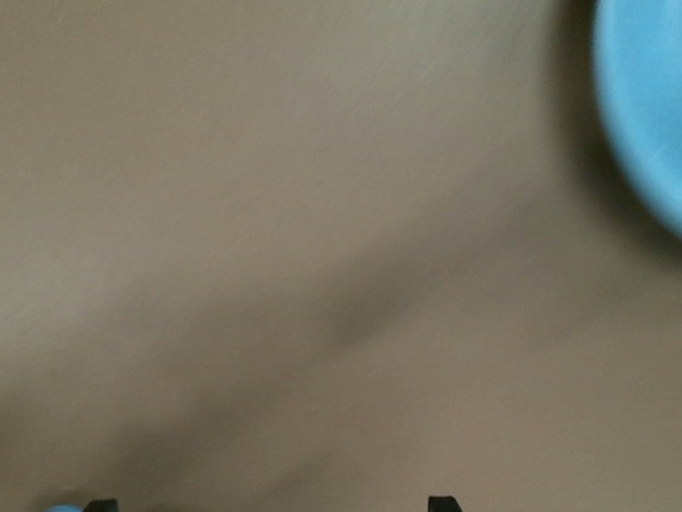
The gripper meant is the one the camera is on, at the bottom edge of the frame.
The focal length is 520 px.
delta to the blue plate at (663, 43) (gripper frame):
154 mm to the right, 163 mm up, 62 mm forward
